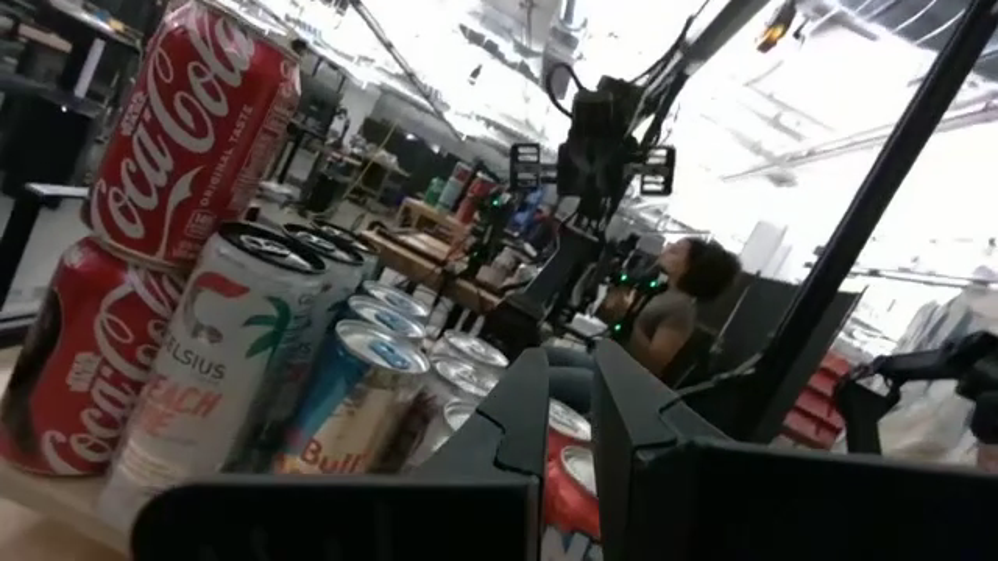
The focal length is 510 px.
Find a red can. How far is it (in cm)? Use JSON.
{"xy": [95, 335], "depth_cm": 23.7}
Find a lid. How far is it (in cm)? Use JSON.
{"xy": [376, 345], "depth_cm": 25.8}
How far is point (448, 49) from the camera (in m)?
5.211
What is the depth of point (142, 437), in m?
0.238
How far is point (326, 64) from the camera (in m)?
5.261
